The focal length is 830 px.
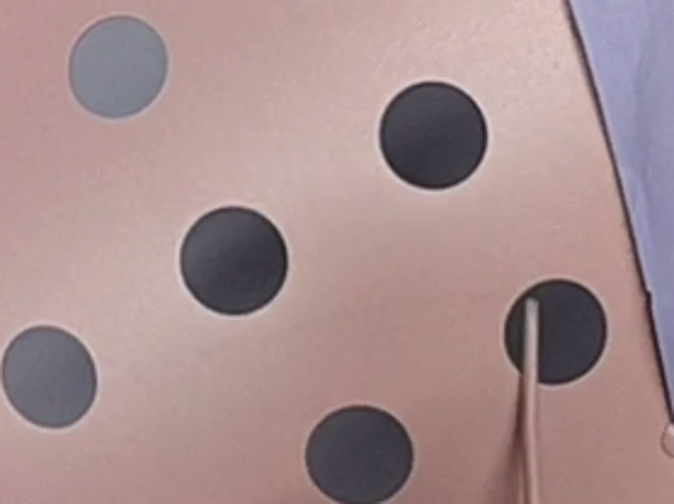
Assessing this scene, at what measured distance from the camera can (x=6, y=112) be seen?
151mm

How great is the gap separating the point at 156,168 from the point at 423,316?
56mm

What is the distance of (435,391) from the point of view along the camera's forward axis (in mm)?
150

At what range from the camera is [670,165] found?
14.6 centimetres

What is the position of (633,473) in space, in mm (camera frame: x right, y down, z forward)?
(56, 43, 148)

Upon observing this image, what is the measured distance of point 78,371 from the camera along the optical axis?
0.15 meters

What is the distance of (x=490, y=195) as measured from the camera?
5.87 inches

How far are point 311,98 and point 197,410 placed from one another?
0.06 m

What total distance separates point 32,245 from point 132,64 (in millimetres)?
39

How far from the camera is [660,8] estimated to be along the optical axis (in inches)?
5.57

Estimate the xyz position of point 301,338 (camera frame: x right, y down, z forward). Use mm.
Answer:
(-6, 16, 151)

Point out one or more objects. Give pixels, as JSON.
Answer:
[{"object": "thin page-holder wire", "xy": [529, 427]}]

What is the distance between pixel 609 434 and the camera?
0.15m

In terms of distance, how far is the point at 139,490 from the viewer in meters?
0.15

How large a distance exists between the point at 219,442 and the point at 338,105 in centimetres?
6.6
